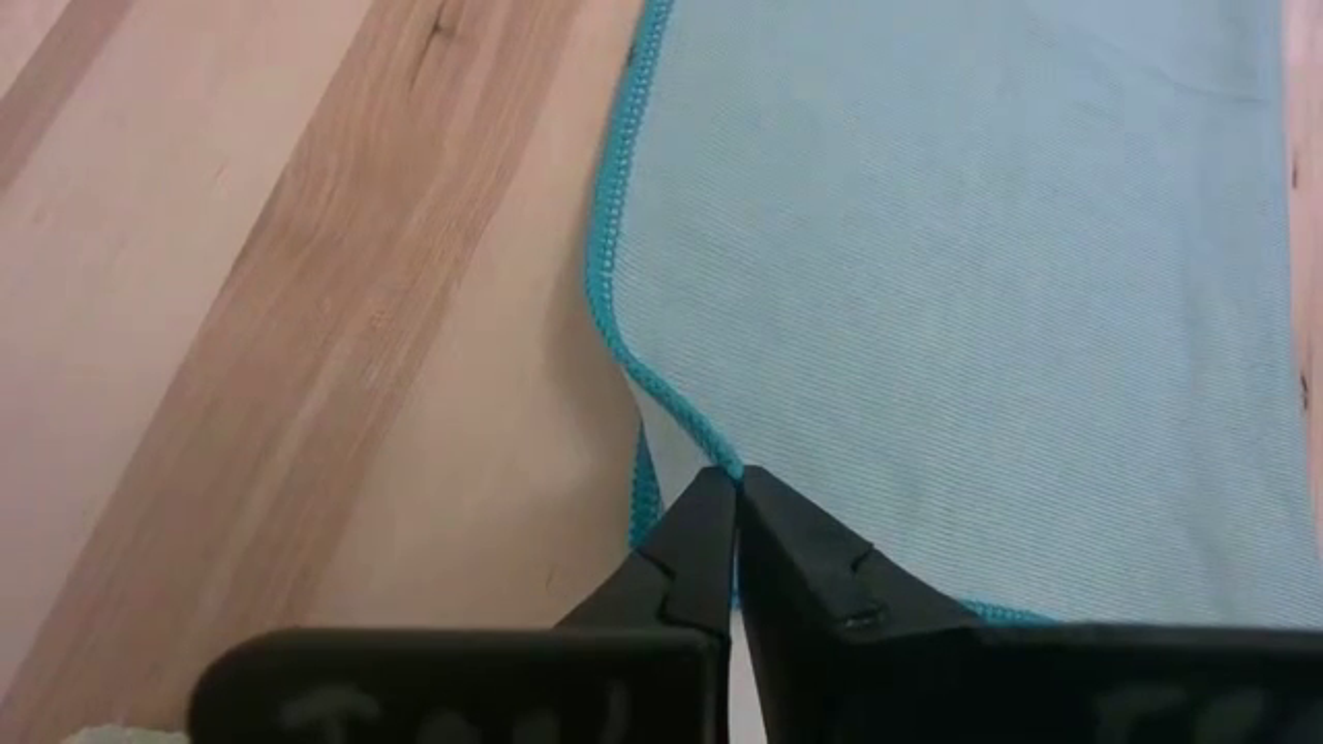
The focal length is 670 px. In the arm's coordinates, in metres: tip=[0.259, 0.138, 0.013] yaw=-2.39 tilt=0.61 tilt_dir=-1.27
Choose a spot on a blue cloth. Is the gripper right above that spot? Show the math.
Blue cloth: at (939, 269)
Spot straight below the gripper: (673, 492)
Gap right in the image ≈ 0.072 m
Gap up in the image ≈ 0.056 m
Image right, in the arm's axes = (cos(yaw), sin(yaw)) = (cos(-2.39), sin(-2.39)) = (-0.731, -0.683)
Image up, in the arm's axes = (-sin(yaw), cos(yaw)) = (0.683, -0.731)
Move = gap right × image right + gap up × image up = 0.072 × (-0.731, -0.683) + 0.056 × (0.683, -0.731) = (-0.014, -0.090) m
Target = tip + move = (0.259, 0.138) + (-0.014, -0.090) = (0.245, 0.048) m
Length of the move = √((-0.014)² + (-0.090)²) = 0.091 m
Lined up (within 0.02 m)? 0.091 ≥ 0.02, so no
